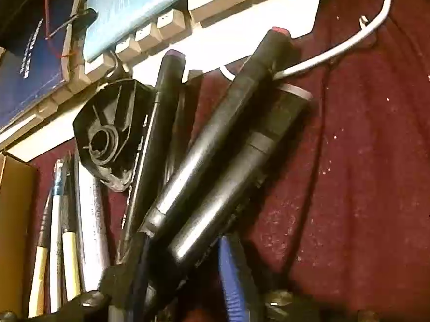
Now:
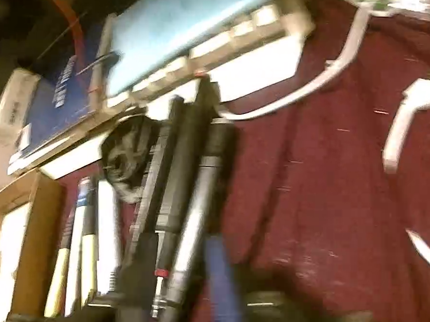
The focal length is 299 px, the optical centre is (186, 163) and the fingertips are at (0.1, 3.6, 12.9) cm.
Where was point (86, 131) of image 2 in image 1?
[58, 104]
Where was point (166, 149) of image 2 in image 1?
[162, 122]
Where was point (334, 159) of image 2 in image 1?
[381, 133]
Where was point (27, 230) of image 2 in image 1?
out of view
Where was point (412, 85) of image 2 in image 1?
out of view
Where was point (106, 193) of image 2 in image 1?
[85, 179]
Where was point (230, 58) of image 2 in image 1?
[236, 10]
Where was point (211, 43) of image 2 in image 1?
out of view
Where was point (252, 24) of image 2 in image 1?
out of view
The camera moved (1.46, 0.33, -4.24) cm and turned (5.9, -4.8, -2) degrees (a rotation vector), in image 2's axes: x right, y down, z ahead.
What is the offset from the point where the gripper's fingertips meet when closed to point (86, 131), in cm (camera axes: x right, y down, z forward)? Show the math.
In image 1: (58, 104)
Lens distortion: too large to triangulate
Estimated depth ≈ 30.2 cm
Right of the camera ≈ -10.6 cm
Down from the camera ≈ -3.5 cm
From the fingertips = (right, down, depth) - fingertips = (-10.6, -3.5, 30.2) - (0.1, 3.6, 12.9) = (-10.7, -7.1, 17.3) cm
If I closed now, would that point be between the fingertips? no
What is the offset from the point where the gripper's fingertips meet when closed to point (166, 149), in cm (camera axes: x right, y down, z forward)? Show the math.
In image 1: (162, 122)
Lens distortion: small
With the camera's turn undone = (162, 122) rotated by (-5.9, 4.8, 2) degrees = (188, 153)
Parallax in x = 188 - 166 = 22 px
Pixels from centre = 188 - 186 = 2 px
Depth = (focal length · move right - pixels from centre · move ahead) / parallax = (299 · 1.46 - 2 · (-4.24)) / 22 = (436.54 - (-8.48)) / 22 = 445.02 / 22 = 20.2 cm
Right of the camera = (x - centre x) · depth / focal length = (166 - 186) · 20.2 / 299 = -1.4 cm
Down from the camera = (y - centre y) · depth / focal length = (149 - 163) · 20.2 / 299 = -0.9 cm
From the fingertips = (right, down, depth) - fingertips = (-1.4, -0.9, 20.2) - (0.1, 3.6, 12.9) = (-1.5, -4.5, 7.3) cm
If I closed now, would that point be between the fingertips? no
